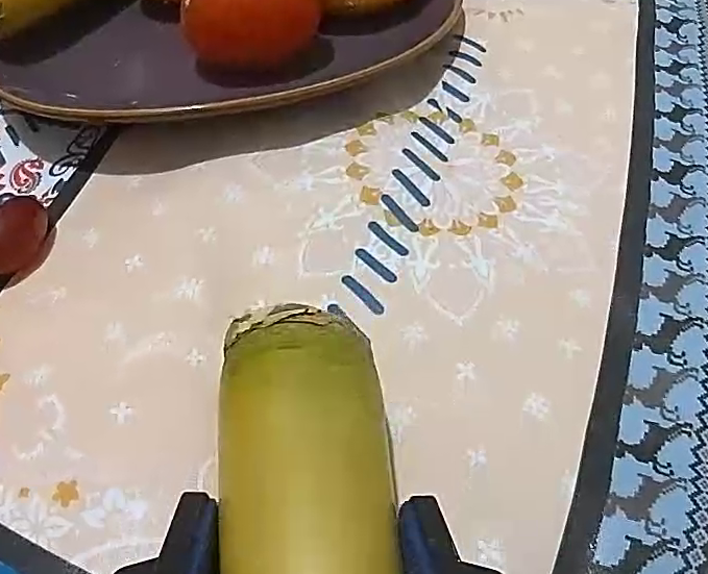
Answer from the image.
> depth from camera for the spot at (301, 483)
10.4 cm
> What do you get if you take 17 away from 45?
Taking 17 away from 45 leaves 28.
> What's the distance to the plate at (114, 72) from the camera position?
22.4 cm
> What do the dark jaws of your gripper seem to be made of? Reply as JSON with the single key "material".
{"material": "plastic"}
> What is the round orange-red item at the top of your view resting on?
It is resting on a dark plate with a tan rim.
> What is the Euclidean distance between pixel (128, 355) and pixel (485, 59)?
16.0 cm
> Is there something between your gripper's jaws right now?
Yes, there is.
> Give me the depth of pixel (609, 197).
18.2 cm
